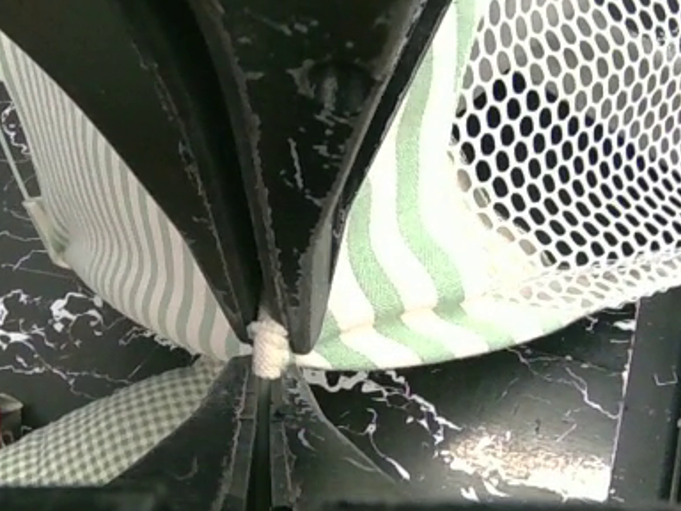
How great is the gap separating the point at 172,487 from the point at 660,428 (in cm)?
44.7

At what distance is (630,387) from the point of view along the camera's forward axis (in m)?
0.466

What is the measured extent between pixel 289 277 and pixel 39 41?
2.18 inches

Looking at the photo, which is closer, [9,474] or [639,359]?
[9,474]

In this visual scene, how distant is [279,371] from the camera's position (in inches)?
5.12

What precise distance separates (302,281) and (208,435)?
32mm

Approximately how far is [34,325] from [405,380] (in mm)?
268

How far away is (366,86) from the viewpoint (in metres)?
0.074

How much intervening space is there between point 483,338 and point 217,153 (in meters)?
0.120

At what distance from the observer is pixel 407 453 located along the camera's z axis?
0.445 m

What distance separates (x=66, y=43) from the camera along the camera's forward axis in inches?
2.91

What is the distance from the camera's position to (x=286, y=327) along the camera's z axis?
131 millimetres

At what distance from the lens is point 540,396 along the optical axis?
0.456 meters

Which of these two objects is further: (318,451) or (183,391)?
(183,391)

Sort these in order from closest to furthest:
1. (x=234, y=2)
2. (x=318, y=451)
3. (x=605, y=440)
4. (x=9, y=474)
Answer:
1. (x=234, y=2)
2. (x=318, y=451)
3. (x=9, y=474)
4. (x=605, y=440)

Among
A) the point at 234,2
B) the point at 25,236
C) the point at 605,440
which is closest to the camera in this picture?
the point at 234,2

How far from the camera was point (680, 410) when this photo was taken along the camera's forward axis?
459mm

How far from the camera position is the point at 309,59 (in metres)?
0.071

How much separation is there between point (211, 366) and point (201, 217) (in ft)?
0.982

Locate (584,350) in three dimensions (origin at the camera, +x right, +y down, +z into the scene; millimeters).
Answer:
(158, 63, 467)

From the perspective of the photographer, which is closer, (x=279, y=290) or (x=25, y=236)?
(x=279, y=290)

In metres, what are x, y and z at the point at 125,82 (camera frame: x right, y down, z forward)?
(-0.025, -0.020, 0.080)

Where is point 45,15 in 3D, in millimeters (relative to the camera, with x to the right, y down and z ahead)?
(-30, -25, 69)
